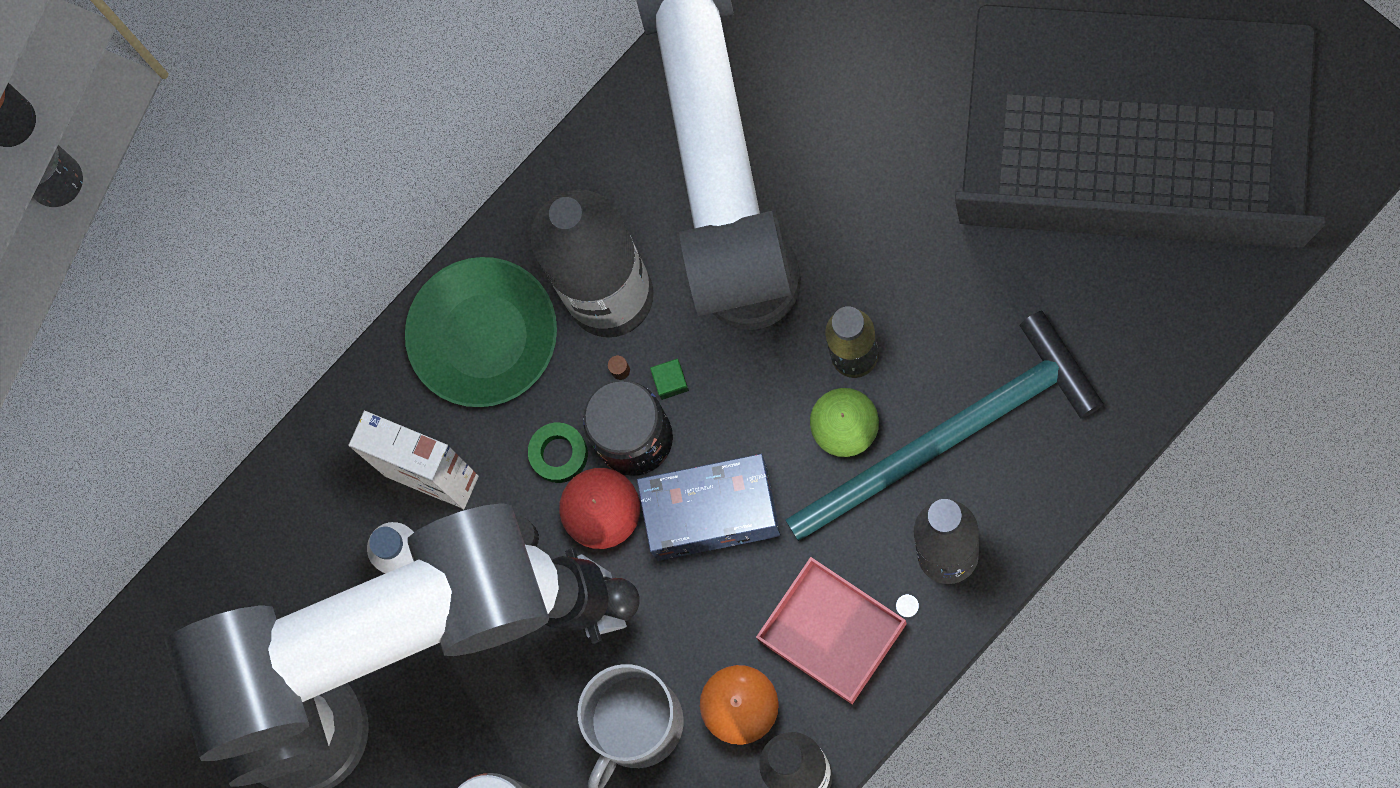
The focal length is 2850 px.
Next, the distance between the cap seen at [618, 367] and the hammer seen at [961, 425]. I need it in m. Reply in plain English.
0.34 metres
Which one is farther, camera-wise: the cap seen at [618, 367] or the spot at [234, 617]? Reply in plain English.
The farther one is the cap seen at [618, 367].
Give the depth of the hammer seen at [961, 425] relative to the camera. I need it in m. Reply in plain English.
About 2.77 metres from the camera.
How far back from the lens is the spot at [872, 332], in m? Reply in plain English.
Close to 2.72 metres.
what is distance between the spot at [872, 332] and the plate seen at [480, 332]
I need it in m. Reply in plain English.
That's roughly 0.41 metres.
